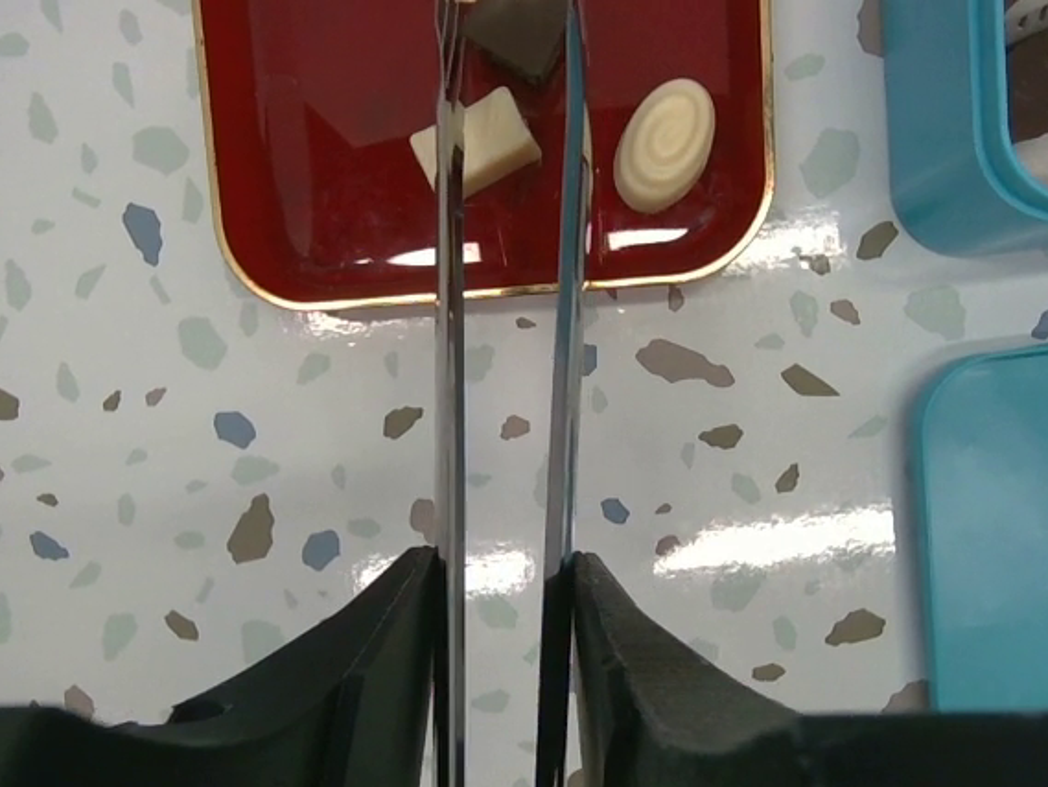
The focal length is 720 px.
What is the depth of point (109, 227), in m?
0.24
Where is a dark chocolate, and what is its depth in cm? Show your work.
Position in the image: (522, 34)
Endpoints: (470, 42), (562, 42)
Size in pixels = 562 − 470 = 92 px
Real size ≈ 2.6 cm
Depth = focal length × real size / size in pixels = 720 × 2.6 / 92 = 20.3 cm
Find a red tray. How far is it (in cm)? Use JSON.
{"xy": [310, 222], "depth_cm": 23.5}
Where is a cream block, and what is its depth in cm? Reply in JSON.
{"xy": [479, 144], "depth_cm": 21.0}
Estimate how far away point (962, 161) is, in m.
0.17
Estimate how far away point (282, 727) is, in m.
0.06
